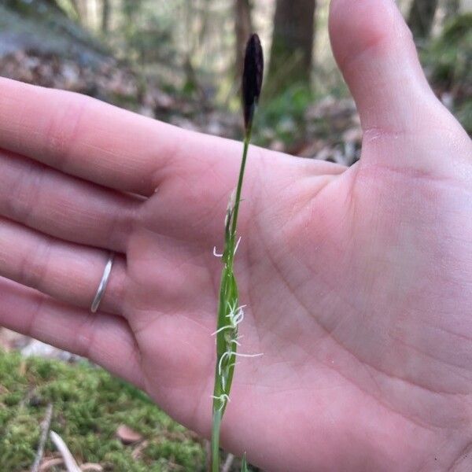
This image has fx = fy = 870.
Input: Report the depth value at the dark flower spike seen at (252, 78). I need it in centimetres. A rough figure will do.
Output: Somewhere near 25 centimetres.
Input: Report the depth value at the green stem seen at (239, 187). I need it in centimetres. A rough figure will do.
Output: Somewhere near 26 centimetres.
